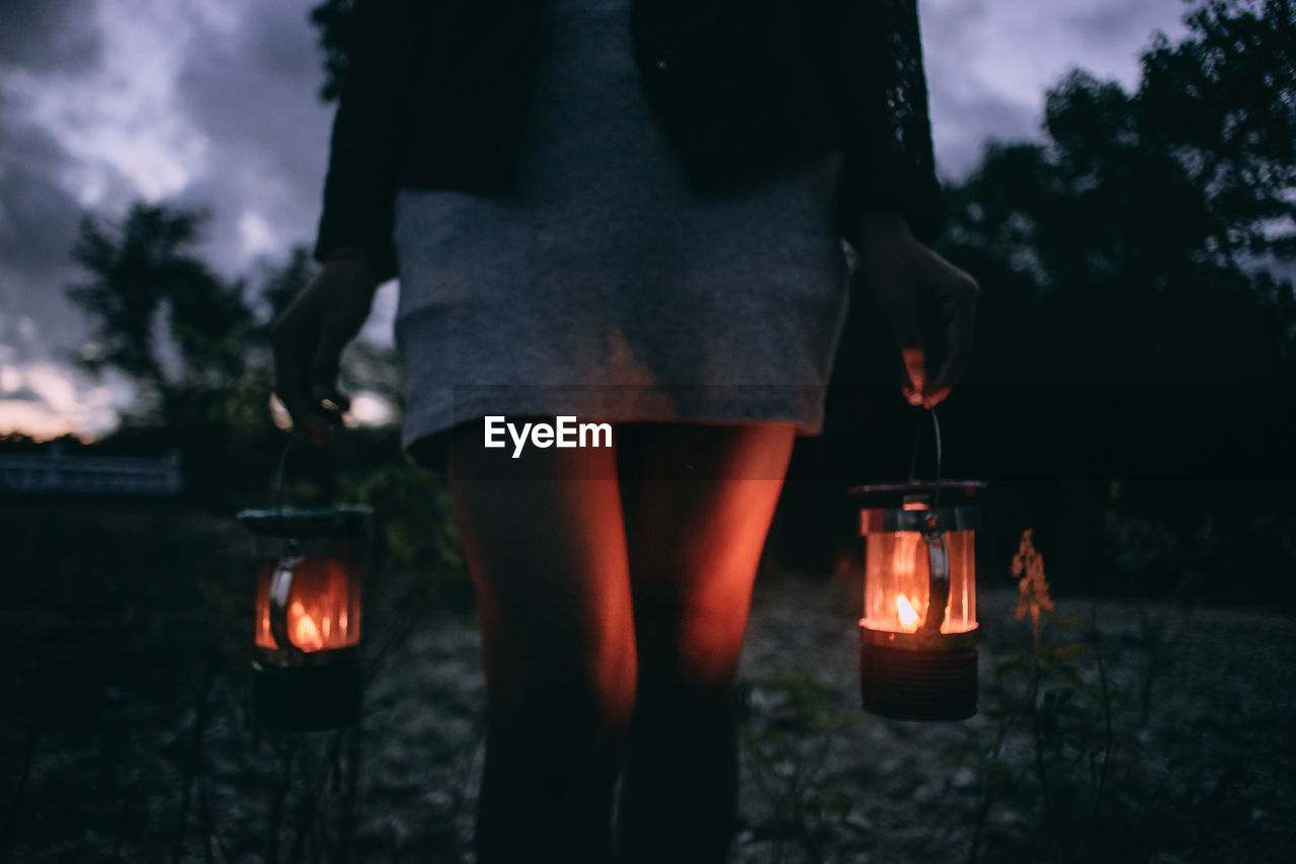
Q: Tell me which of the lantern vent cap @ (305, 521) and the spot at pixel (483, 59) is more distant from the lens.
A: The lantern vent cap @ (305, 521)
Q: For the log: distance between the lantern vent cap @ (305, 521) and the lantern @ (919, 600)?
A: 0.454 meters
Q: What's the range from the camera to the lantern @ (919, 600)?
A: 0.598 meters
